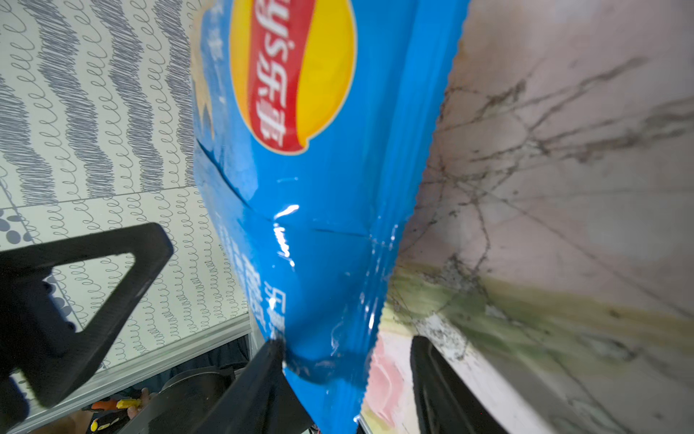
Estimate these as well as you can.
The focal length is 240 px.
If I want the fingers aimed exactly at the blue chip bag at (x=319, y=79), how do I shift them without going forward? That's 0.006 m left and 0.088 m up.
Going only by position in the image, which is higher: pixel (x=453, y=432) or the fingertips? The fingertips are higher in the image.
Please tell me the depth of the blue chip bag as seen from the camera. Depth: 0.053 m.
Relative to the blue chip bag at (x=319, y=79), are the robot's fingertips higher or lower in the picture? In the picture, the robot's fingertips appear lower than the blue chip bag at (x=319, y=79).
